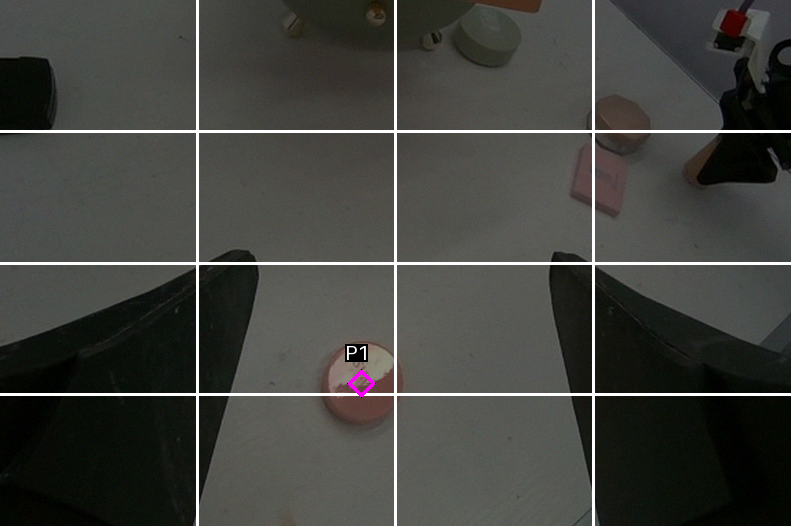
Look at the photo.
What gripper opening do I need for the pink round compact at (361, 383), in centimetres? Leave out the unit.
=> 6
